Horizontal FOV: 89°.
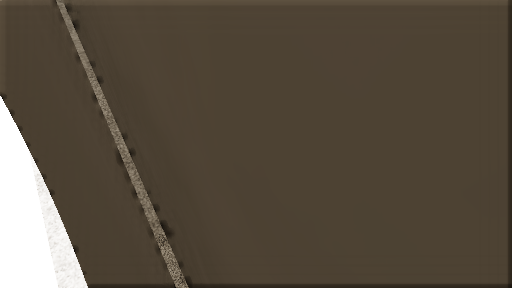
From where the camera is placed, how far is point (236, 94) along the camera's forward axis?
4.05 inches

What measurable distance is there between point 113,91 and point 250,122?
2.653 ft

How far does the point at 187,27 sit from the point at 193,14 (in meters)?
0.01

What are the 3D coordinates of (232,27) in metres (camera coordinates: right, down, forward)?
(-0.008, -0.039, 0.088)

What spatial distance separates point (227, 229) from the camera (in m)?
0.19

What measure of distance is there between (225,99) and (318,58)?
60 mm

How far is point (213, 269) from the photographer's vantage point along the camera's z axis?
32.9 centimetres

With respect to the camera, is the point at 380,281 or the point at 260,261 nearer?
the point at 380,281

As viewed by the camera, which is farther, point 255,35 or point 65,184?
point 255,35

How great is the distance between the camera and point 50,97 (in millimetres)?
29

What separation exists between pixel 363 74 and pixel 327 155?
0.03 metres

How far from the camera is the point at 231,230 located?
18.5cm

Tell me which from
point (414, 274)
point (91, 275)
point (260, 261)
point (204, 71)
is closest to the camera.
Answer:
point (91, 275)

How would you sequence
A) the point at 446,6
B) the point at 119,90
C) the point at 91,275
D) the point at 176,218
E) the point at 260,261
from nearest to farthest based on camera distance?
the point at 91,275, the point at 446,6, the point at 260,261, the point at 176,218, the point at 119,90

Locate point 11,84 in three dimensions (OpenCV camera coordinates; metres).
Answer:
(-0.016, -0.004, 0.017)

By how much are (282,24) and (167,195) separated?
484mm

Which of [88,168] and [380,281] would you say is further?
[380,281]

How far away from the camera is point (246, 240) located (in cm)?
16.2

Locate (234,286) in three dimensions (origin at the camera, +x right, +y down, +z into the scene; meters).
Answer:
(-0.021, 0.136, 0.250)

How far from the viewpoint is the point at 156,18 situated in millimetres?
157

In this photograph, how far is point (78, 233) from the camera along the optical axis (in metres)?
0.02

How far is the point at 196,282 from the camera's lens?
2.215 feet
